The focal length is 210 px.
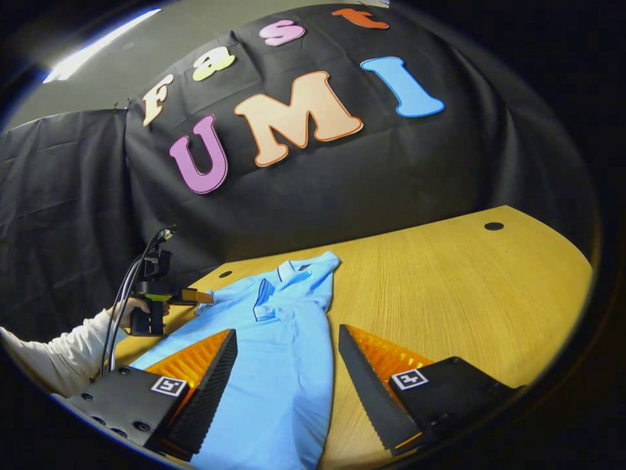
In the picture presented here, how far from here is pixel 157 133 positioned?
0.67m

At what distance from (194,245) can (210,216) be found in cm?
19.7

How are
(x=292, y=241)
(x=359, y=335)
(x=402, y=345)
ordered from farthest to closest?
(x=292, y=241) → (x=402, y=345) → (x=359, y=335)

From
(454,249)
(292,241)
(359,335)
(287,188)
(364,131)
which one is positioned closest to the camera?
(359,335)

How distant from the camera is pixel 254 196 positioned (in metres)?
0.69

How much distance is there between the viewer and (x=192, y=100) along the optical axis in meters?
0.59

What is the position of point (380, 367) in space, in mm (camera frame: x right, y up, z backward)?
(38, -77, -84)

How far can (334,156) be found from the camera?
0.58 m

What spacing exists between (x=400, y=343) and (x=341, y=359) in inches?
3.03

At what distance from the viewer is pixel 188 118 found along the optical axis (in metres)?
0.62

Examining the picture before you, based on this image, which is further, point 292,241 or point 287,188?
point 292,241

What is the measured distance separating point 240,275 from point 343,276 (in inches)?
14.37

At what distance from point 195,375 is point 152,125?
1.16 m

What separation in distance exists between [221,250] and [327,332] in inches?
26.55

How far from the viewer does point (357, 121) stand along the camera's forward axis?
1.729 feet

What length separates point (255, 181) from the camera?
0.67 m

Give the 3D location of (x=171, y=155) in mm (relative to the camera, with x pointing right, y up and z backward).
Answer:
(-590, 402, -684)

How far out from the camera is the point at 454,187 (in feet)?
1.70

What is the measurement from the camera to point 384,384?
6.7 centimetres

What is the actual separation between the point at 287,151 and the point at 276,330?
563 mm

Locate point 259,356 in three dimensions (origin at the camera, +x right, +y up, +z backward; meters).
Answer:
(-0.072, -0.202, -0.251)

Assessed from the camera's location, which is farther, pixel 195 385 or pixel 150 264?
pixel 150 264

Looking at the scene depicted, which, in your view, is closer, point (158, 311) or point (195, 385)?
point (195, 385)
